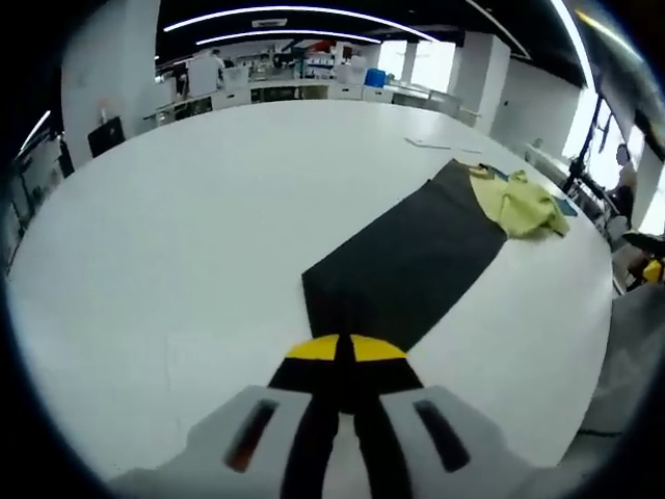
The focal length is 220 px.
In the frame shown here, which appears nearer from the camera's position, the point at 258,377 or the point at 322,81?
the point at 258,377

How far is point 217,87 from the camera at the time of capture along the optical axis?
56.06 inches

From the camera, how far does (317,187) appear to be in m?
0.272

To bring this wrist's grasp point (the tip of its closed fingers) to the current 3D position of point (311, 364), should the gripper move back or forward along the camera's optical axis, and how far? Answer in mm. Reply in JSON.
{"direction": "back", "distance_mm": 43}

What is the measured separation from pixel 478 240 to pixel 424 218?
7.4cm

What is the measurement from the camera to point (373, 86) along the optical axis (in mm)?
1989

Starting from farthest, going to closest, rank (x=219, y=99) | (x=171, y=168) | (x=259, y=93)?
(x=259, y=93)
(x=219, y=99)
(x=171, y=168)

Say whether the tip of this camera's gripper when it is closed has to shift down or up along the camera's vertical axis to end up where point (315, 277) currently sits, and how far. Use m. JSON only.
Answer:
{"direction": "up", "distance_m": 0.025}

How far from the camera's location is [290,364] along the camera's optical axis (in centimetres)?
8.0

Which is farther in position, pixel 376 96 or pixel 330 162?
pixel 376 96

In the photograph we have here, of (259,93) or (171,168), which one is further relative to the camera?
(259,93)

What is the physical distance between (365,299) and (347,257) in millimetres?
45

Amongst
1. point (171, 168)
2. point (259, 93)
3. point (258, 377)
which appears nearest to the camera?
point (258, 377)

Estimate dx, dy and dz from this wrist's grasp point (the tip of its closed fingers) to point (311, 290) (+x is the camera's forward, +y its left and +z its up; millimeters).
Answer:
(39, 21, 16)

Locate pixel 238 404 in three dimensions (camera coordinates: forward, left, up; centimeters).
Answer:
(4.9, 3.2, -4.9)

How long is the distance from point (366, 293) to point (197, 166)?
1.144ft

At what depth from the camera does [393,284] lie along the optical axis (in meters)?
0.174

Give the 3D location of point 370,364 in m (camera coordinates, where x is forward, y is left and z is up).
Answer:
(0.079, -0.011, -0.048)

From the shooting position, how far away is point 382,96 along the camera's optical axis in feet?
6.762

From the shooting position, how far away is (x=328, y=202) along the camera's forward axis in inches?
9.87

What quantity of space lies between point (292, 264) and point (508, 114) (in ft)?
19.020

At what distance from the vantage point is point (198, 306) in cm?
14.3

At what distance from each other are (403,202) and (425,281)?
12.0cm

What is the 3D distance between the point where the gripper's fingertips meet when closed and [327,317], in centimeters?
2.5

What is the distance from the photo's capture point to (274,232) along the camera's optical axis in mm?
208

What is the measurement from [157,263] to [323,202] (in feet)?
0.652

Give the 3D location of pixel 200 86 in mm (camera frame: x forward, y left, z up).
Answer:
(1288, 1303, 1451)
